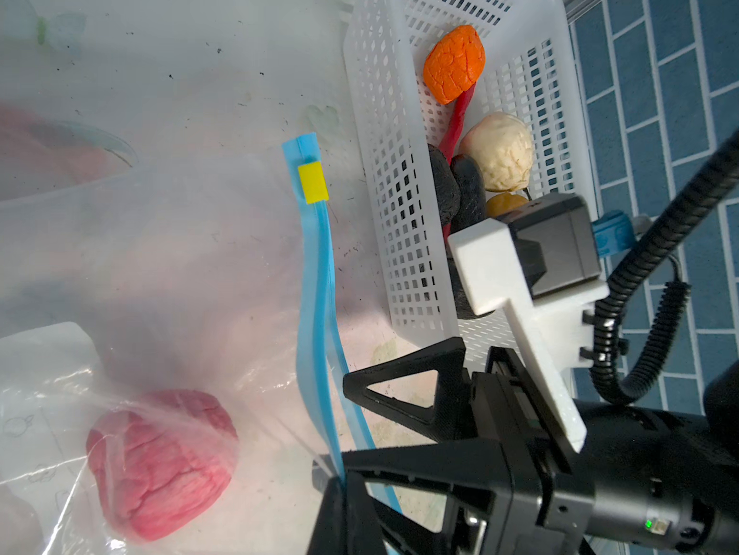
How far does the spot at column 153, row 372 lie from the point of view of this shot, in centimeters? 19.8 centimeters, roughly.
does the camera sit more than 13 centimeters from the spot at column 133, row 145 yes
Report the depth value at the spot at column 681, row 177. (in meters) Its depth is about 0.481 meters.
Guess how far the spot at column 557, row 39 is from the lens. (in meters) It's about 0.368 meters away.
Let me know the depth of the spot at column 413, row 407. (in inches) Around 7.1 inches.
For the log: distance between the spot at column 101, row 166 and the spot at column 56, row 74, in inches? Best guess: 2.1 inches.
